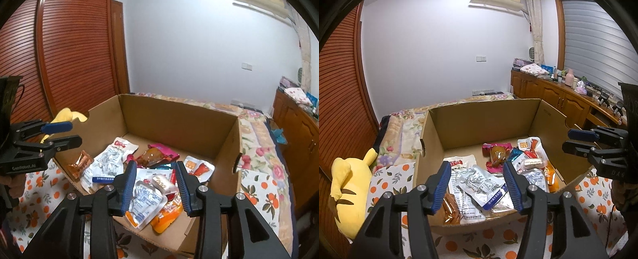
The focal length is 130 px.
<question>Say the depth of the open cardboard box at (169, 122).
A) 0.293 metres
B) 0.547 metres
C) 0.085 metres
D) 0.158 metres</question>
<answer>A</answer>
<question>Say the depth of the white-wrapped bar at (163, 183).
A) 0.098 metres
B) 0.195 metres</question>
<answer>B</answer>
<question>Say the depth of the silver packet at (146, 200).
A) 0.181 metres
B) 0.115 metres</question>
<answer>A</answer>
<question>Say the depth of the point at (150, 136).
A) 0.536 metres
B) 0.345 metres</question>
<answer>B</answer>
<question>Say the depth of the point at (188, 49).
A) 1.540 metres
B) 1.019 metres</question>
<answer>A</answer>
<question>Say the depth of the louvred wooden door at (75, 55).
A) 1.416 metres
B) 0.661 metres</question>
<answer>B</answer>
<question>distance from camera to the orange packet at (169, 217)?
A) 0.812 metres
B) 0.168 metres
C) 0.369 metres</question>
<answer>B</answer>
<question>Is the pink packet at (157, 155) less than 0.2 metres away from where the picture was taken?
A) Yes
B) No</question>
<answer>B</answer>
